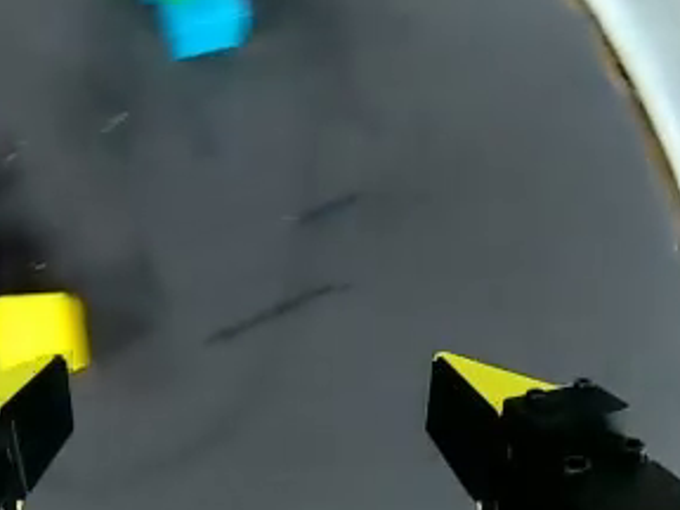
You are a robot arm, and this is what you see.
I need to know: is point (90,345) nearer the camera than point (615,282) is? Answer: yes
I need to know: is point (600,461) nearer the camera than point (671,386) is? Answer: yes
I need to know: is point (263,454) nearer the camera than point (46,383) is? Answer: no
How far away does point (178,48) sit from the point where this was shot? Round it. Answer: 21 cm
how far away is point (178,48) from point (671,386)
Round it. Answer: 36 cm
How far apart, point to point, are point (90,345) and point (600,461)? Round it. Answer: 19 cm
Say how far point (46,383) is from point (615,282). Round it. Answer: 29 cm
